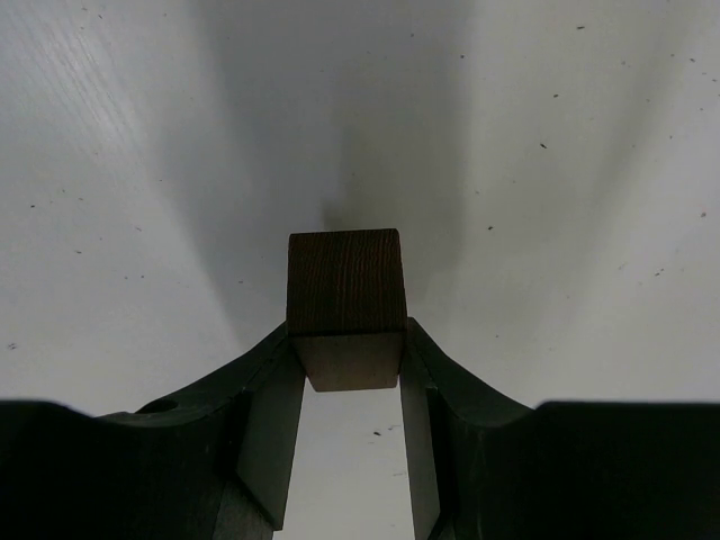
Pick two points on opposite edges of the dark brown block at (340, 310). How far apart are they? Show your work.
Physical span ≈ 3.0 cm
Edge pixels: (287, 313), (405, 307)
Apparent span = √((405 - 287)² + (313 - 307)²) = 118 px
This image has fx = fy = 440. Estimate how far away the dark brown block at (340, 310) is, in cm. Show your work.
Depth = focal length · physical span / apparent span = 440 · 3.0 / 118 = 11.2 cm
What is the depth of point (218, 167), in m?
0.120
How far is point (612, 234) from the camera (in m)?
0.156
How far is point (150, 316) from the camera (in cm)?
15.9
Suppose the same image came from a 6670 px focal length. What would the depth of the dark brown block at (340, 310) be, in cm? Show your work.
Depth = focal length · physical span / apparent span = 6670 · 3.0 / 118 = 169.6 cm
